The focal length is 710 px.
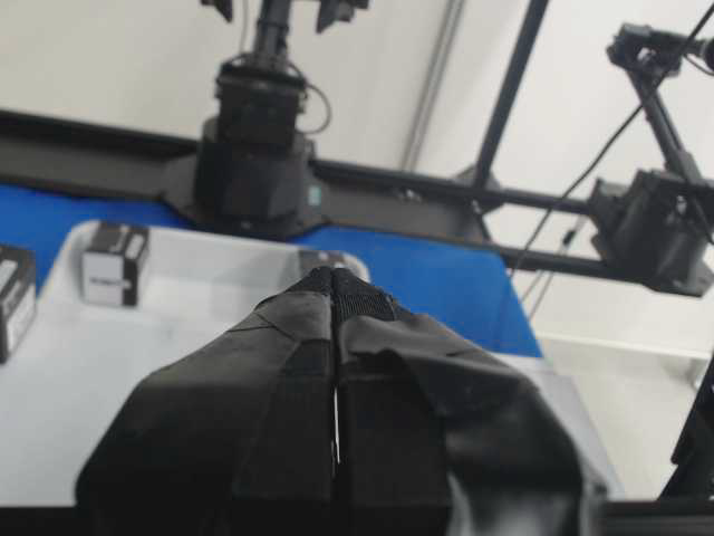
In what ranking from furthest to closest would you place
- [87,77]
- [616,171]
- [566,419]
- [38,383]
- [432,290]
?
1. [616,171]
2. [87,77]
3. [432,290]
4. [566,419]
5. [38,383]

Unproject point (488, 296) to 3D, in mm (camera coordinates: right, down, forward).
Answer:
(156, 37, 764)

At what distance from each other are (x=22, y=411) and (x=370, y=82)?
3.712 feet

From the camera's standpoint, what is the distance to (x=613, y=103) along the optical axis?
1.570 meters

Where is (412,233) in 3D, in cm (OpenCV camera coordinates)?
(8.2, -3.3, 83.7)

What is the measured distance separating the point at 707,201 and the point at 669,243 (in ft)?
0.208

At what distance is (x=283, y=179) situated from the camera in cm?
77.0

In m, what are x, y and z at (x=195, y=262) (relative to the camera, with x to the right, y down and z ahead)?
(-0.142, 0.001, 0.686)

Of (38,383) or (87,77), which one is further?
(87,77)

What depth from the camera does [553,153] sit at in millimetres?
1623

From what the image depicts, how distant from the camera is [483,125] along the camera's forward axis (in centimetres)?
151.4

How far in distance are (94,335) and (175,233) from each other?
0.195 metres

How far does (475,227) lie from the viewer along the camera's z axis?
89.3cm

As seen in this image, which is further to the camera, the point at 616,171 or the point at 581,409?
the point at 616,171

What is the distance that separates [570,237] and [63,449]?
79.2cm

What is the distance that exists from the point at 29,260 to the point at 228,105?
0.333 meters

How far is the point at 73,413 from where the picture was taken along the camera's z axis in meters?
0.444

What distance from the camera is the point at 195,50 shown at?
54.00 inches

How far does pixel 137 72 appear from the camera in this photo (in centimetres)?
138.5

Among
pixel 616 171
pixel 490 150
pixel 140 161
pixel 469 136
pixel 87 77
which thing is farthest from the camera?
pixel 616 171

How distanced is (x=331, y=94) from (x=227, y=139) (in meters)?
0.727

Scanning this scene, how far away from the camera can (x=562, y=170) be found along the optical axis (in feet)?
5.414

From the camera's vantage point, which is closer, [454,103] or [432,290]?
[432,290]
